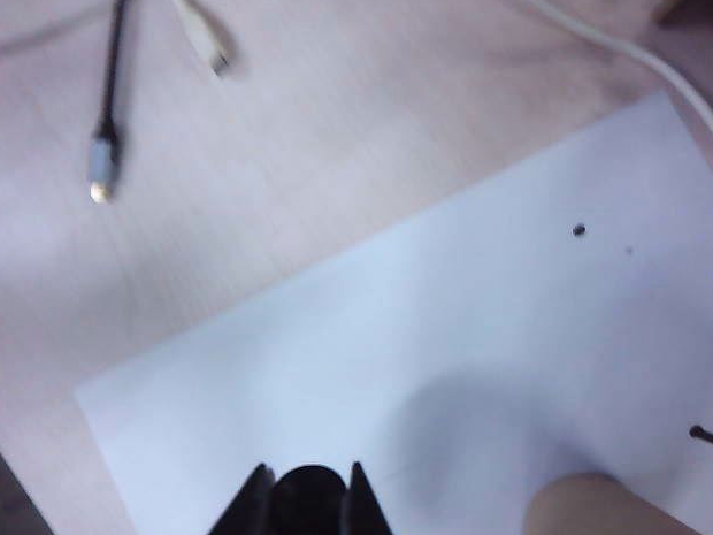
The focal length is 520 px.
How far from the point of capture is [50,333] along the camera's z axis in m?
0.25

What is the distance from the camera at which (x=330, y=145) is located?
0.24 meters

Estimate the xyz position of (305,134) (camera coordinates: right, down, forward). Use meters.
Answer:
(-0.024, -0.062, 0.242)

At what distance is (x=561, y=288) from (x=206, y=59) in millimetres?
190

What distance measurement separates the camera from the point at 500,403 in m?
0.23

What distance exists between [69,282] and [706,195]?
28.9 cm

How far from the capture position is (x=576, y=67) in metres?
0.23

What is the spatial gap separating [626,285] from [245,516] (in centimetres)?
19.9

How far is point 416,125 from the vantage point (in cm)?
23.8

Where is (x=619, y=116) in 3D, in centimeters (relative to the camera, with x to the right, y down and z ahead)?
(11.5, -6.6, 22.9)

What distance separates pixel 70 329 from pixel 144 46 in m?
0.14

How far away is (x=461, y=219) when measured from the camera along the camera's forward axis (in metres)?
0.23

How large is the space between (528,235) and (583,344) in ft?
0.17

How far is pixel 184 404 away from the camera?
0.790 feet

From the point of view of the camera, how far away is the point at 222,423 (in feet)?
0.79

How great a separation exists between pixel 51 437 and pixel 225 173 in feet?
0.48

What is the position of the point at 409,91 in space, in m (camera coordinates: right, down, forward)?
(0.024, -0.080, 0.239)

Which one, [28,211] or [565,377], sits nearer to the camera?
[565,377]

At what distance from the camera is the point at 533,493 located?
0.23m

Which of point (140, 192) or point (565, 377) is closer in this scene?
point (565, 377)
